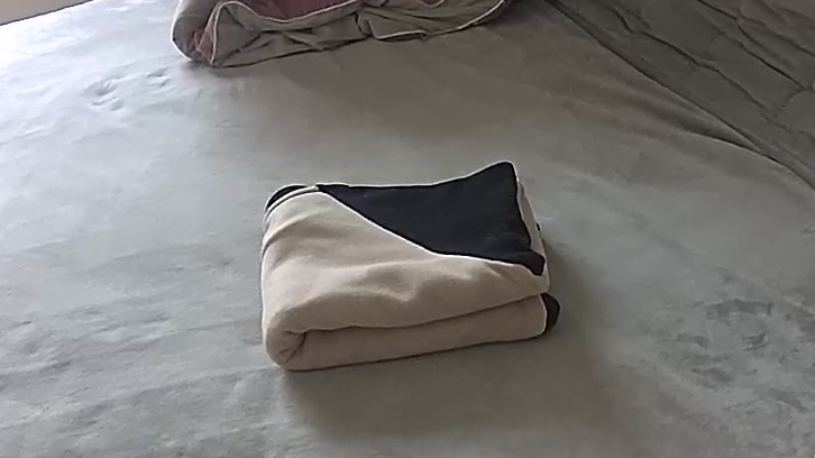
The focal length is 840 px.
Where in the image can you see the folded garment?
405,286
